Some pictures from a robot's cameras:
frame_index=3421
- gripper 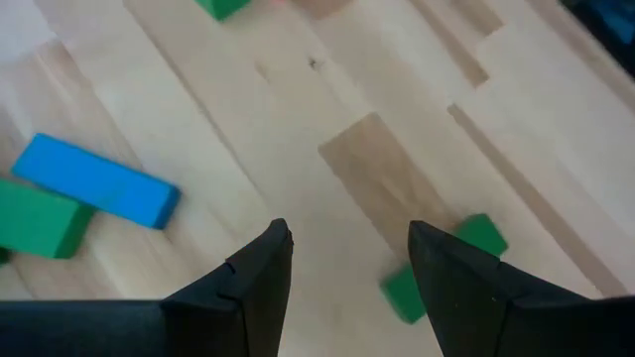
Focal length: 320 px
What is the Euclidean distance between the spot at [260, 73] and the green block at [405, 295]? 157 mm.
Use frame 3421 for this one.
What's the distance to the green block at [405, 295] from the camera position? 169 mm.
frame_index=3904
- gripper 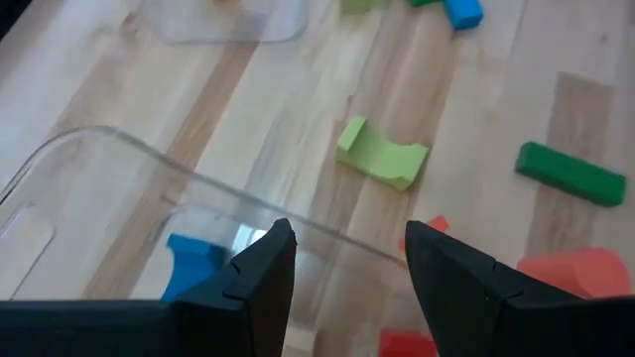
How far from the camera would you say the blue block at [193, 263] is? 216 mm.
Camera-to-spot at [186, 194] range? 254 mm.
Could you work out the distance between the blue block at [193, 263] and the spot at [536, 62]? 330 mm.
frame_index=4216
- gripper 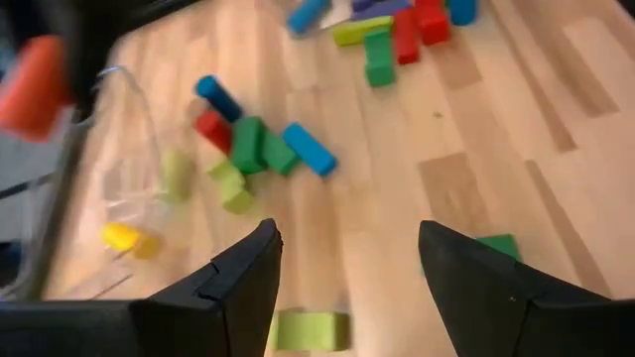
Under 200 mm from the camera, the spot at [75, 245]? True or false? False.
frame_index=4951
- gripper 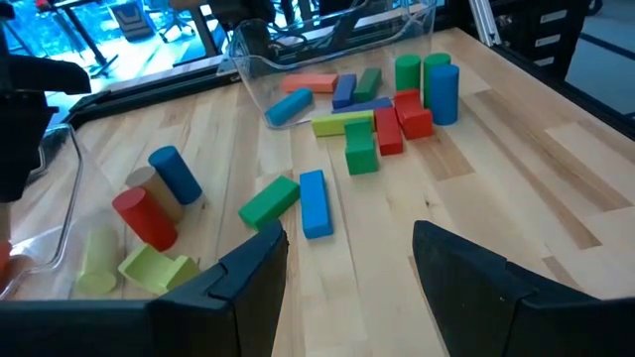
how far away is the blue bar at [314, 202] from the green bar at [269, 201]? 47 mm.
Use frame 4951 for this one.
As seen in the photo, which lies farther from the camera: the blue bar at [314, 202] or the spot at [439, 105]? The spot at [439, 105].
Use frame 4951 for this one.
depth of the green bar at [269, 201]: 313 mm.
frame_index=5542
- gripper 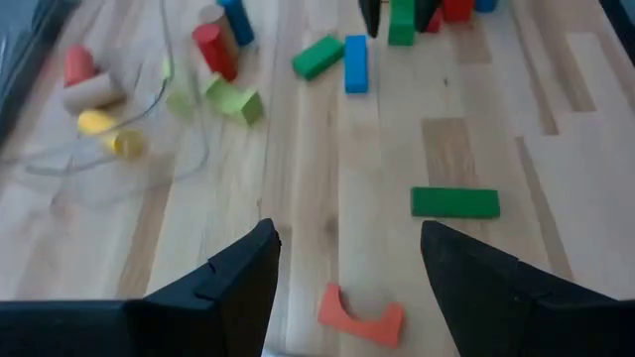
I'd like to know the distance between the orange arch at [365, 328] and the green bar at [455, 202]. 135 mm.
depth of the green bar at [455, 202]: 285 mm.
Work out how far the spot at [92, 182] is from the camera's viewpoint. 347 mm.
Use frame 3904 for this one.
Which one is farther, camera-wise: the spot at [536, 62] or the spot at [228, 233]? The spot at [536, 62].
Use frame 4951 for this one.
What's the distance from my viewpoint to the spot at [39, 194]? 444 mm.
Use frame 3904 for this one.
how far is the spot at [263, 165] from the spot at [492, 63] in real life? 221 mm.
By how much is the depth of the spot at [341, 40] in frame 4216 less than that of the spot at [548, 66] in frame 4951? 210 mm.
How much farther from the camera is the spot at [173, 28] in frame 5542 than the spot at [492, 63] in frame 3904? 158 mm.
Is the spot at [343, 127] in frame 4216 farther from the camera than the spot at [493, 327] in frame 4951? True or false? True.
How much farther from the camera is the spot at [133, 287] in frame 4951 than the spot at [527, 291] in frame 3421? 227 mm.
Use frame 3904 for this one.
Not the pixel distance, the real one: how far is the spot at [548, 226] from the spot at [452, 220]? 73 mm.
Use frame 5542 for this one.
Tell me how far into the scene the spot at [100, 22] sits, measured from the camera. 465 mm.
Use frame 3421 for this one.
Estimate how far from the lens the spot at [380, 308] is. 178 mm.
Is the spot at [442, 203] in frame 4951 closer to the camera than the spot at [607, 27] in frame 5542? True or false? True.
